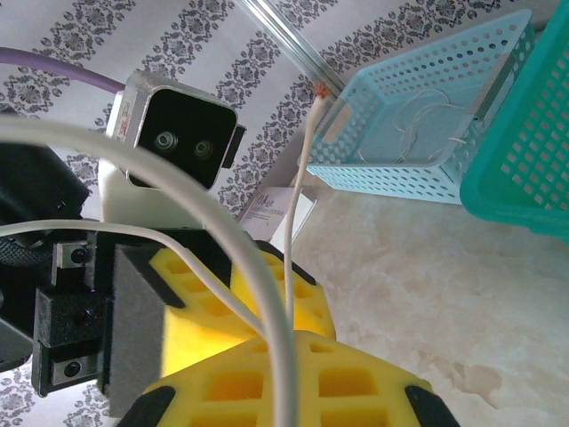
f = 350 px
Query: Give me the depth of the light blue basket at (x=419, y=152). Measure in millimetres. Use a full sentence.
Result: The camera depth at the light blue basket at (x=419, y=152) is 491 mm.
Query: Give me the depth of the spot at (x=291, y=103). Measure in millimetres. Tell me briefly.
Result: The camera depth at the spot at (x=291, y=103) is 815 mm.
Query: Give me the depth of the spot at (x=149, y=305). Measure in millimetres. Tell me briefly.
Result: The camera depth at the spot at (x=149, y=305) is 107 mm.
